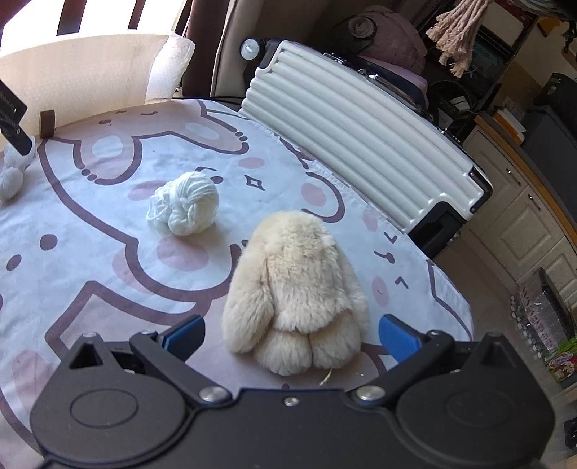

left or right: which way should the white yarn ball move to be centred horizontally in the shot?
right
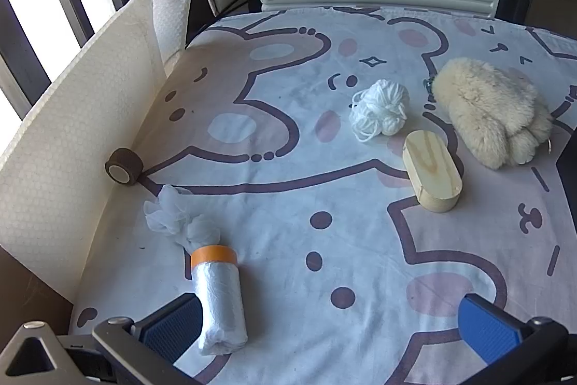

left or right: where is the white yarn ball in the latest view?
right
